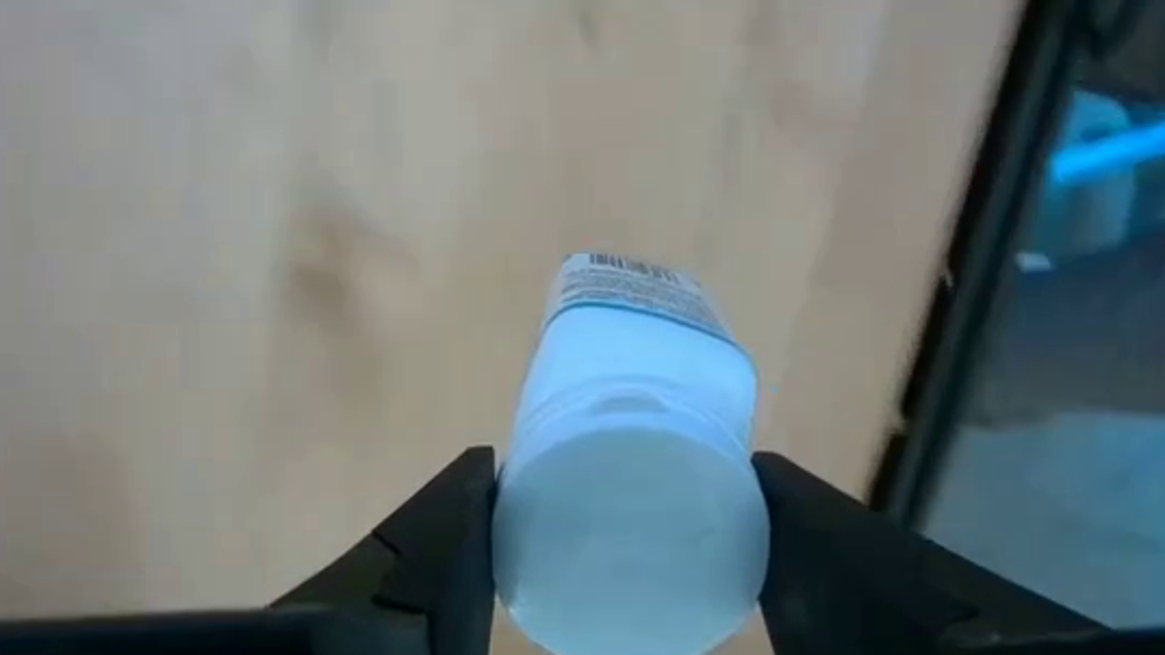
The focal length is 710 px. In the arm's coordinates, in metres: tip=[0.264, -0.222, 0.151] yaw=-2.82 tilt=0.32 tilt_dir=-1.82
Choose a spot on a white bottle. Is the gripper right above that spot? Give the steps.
White bottle: pixel (632, 517)
Spot straight below the gripper: (633, 494)
Gap right in the picture ≈ -0.006 m
Gap up in the picture ≈ 0.003 m
Picture right, in the arm's axes = (cos(yaw), sin(yaw)) = (cos(-2.82), sin(-2.82)) = (-0.949, -0.316)
Picture up, in the arm's axes = (-sin(yaw), cos(yaw)) = (0.316, -0.949)
Move = gap right · picture right + gap up · picture up = -0.006 · (-0.949, -0.316) + 0.003 · (0.316, -0.949) = (0.007, -0.001) m
Goal = tip + move = (0.264, -0.222) + (0.007, -0.001) = (0.271, -0.223) m
Distance to move = √(0.007² + (-0.001)²) = 0.007 m
Lined up (within 0.02 m)? 0.007 < 0.02, so yes
